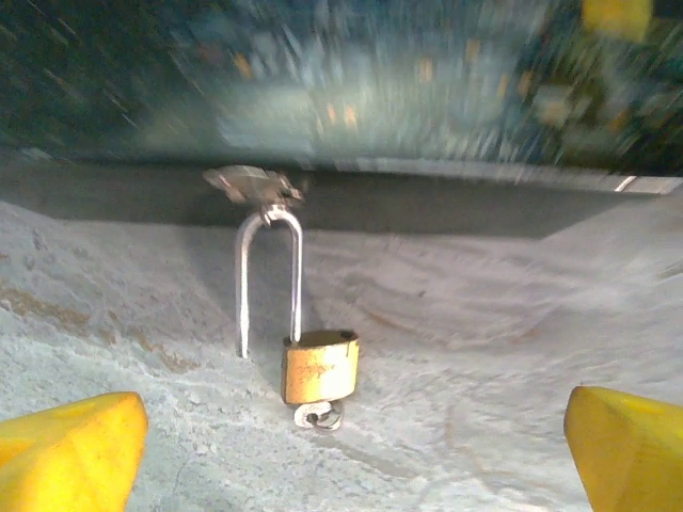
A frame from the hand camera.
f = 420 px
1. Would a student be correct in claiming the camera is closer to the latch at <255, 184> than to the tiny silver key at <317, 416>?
yes
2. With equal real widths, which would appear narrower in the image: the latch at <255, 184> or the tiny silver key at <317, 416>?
the tiny silver key
